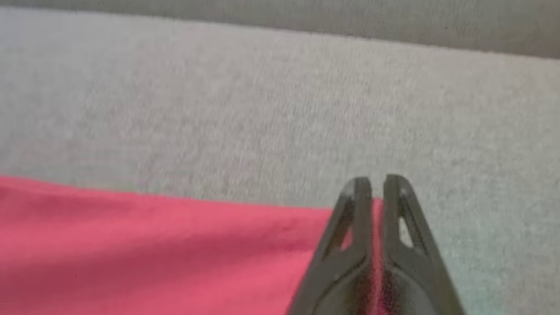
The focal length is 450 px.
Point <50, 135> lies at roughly 18.8 centimetres from the camera.
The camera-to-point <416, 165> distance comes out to 16.3 centimetres.
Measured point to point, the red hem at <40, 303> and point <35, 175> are 5.1 centimetres apart.
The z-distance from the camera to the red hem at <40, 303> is 14.3 centimetres.
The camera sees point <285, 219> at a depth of 14.2 centimetres.
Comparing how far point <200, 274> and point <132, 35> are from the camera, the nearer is point <200, 274>.
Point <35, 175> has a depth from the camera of 17.6 centimetres.
